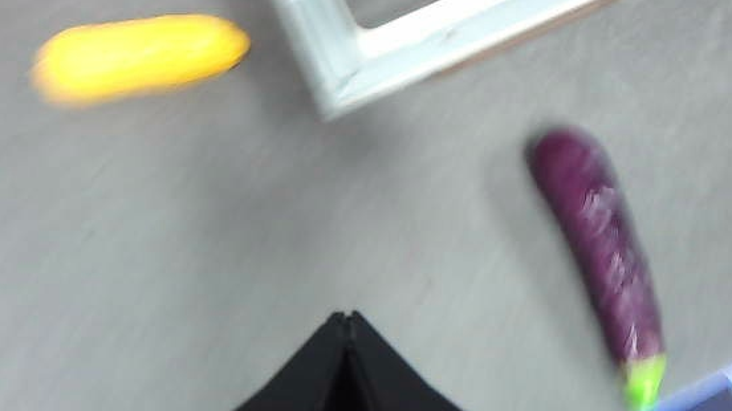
With the camera looking straight north, which compass direction, east or west, leads from the yellow corn cob toward the eggplant?
1) east 2) west
1
If the eggplant should be pushed away from the yellow corn cob, do the fingers go on its right or left side in the camera image?
1) right 2) left
2
Cutting away the image from the bottom up, is the eggplant gone before the yellow corn cob?
1) yes 2) no
1
